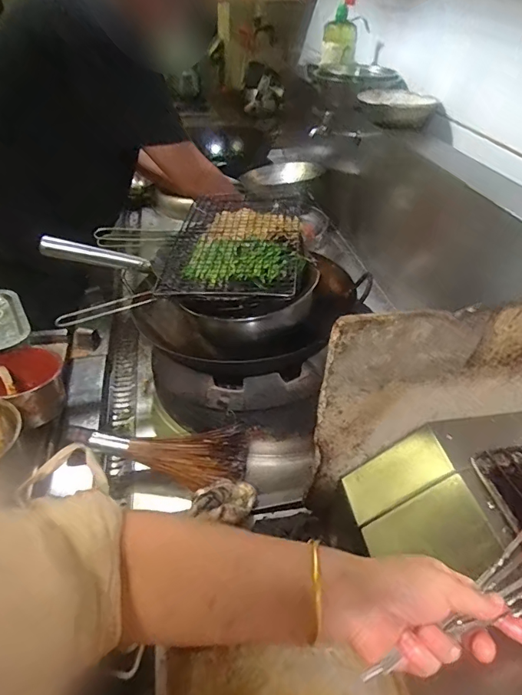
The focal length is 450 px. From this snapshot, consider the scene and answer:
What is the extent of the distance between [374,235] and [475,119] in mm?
473

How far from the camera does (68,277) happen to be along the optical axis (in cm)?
95.5

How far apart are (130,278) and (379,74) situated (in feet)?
3.08

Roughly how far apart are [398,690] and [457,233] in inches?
42.29

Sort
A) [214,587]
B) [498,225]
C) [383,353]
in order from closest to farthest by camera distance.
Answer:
[214,587], [383,353], [498,225]

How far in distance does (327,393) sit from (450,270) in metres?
0.90

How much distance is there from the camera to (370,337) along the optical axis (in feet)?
1.64

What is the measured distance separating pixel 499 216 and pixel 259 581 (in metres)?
1.16

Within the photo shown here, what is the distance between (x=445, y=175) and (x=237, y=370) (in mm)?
830

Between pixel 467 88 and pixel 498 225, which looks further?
pixel 498 225

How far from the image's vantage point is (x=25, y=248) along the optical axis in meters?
0.85

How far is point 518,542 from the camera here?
0.39 metres

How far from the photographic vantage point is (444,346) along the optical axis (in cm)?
53.2

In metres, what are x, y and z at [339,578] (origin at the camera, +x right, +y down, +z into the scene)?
(0.059, 0.173, 0.338)

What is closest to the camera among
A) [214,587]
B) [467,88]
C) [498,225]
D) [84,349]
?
[214,587]

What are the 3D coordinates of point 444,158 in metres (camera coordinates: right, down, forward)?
(0.494, -0.510, 1.214)

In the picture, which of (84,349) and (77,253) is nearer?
(77,253)

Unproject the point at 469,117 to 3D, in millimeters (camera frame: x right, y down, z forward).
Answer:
(495, -546, 1070)

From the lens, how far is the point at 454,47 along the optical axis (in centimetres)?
108.7

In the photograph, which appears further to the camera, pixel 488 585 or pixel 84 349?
pixel 84 349

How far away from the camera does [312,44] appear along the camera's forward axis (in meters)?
2.05

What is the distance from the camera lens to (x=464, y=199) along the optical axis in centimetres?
119.5

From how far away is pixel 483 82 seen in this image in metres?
1.00
